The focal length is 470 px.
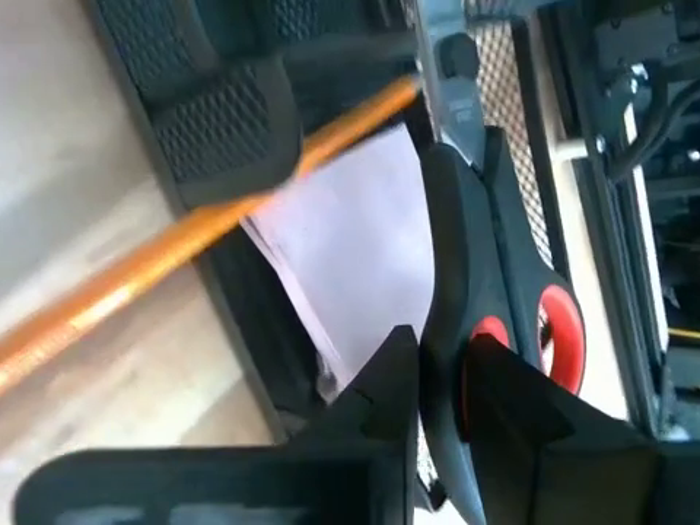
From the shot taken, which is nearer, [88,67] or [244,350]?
[88,67]

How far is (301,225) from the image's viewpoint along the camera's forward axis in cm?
12.9

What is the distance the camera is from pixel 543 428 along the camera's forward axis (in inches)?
2.36

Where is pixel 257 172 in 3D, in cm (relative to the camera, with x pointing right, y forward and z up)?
(-1.7, 9.0, 1.7)

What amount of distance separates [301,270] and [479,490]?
6.9cm

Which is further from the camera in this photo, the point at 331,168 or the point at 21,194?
the point at 331,168

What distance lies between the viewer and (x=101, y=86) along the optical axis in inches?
4.24

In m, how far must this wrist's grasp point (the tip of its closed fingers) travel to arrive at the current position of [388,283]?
0.047

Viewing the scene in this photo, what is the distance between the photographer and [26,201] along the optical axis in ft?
0.323

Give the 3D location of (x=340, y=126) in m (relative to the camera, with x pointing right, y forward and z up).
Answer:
(-0.002, 0.130, 0.037)

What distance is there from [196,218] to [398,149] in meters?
0.079

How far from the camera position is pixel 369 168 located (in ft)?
0.494

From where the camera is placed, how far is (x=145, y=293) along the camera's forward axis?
4.48 inches

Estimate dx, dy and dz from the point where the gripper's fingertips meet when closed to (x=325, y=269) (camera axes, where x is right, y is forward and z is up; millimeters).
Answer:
(-29, 27, 17)

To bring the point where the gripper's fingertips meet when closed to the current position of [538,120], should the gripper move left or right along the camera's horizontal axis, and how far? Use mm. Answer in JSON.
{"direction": "right", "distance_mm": 40}

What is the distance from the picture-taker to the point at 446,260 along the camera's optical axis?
4.04 inches

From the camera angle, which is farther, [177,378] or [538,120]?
[538,120]

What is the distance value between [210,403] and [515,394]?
0.274ft

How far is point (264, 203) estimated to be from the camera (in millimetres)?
119

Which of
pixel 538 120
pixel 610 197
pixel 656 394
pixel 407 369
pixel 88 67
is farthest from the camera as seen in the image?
pixel 656 394

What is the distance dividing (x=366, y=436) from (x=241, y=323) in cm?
7.1

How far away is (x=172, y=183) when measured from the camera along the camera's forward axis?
0.118 meters

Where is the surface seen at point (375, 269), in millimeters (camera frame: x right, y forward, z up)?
(8, 149, -2)

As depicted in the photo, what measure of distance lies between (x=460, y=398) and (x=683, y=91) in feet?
0.882

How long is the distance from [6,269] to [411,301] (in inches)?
4.14

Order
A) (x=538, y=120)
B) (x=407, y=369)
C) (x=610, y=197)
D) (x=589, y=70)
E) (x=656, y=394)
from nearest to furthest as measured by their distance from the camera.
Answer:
(x=407, y=369)
(x=538, y=120)
(x=589, y=70)
(x=610, y=197)
(x=656, y=394)

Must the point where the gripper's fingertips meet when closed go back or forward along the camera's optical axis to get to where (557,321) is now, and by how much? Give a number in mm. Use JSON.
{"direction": "forward", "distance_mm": 18}
